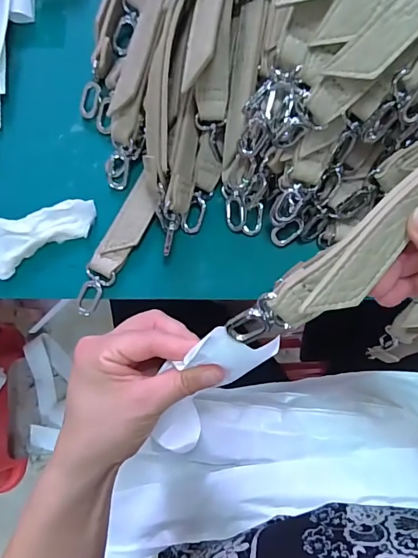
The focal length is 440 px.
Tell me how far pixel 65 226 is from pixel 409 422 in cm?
34.7

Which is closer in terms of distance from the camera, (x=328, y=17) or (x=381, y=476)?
(x=328, y=17)

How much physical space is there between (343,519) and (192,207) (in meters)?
0.254

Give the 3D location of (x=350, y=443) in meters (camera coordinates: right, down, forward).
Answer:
(0.124, 0.144, 0.363)

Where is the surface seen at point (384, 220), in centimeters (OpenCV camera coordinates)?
(7.5, -2.5, 18.2)

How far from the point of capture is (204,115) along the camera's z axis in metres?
0.333

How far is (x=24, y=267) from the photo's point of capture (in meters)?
0.381

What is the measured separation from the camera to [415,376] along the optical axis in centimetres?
43.8

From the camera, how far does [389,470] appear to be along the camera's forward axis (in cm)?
34.7

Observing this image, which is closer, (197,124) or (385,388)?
(197,124)

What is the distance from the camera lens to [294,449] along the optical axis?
369mm

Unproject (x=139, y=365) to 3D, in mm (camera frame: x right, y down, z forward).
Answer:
(-44, 56, 284)

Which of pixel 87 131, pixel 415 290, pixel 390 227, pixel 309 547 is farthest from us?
pixel 87 131

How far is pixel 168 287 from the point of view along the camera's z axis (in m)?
0.370

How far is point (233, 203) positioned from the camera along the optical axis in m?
0.355

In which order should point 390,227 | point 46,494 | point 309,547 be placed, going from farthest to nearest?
point 46,494 > point 309,547 > point 390,227

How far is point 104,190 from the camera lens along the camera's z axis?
0.384m

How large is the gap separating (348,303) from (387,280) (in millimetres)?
26

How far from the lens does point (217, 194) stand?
14.45 inches

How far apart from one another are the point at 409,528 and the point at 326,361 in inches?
22.64

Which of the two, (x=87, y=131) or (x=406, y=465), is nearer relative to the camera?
(x=406, y=465)

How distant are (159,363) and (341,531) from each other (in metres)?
0.150

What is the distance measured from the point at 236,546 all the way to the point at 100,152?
0.318 m
